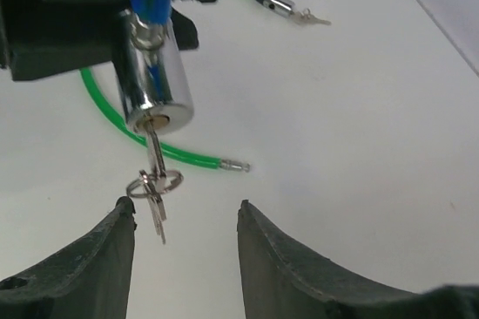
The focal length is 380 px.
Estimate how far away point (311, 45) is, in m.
0.517
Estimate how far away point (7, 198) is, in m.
0.364
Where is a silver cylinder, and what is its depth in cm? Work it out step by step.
Pixel: (148, 64)
Endpoints: (140, 21), (163, 133)
Size in the image = √((163 - 140)² + (133 - 21)²) = 114 px
Real size ≈ 3.7 cm
Depth = focal length · real size / size in the image = 380 · 3.7 / 114 = 12.3 cm
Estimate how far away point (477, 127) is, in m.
0.495
